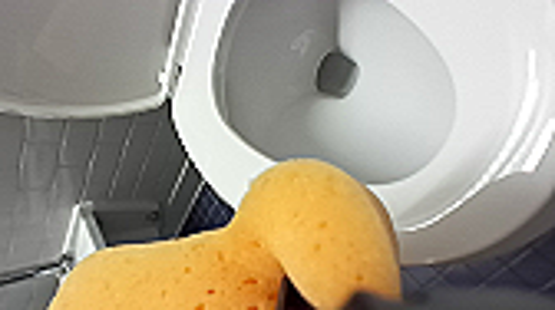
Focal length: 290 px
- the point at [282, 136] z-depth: 0.501m
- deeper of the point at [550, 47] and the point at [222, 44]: The point at [222, 44]
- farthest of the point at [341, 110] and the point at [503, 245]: The point at [341, 110]
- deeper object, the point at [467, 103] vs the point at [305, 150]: The point at [305, 150]
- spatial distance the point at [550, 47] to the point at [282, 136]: 0.368m
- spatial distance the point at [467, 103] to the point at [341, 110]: 0.327m
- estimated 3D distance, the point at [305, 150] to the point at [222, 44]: 0.208m
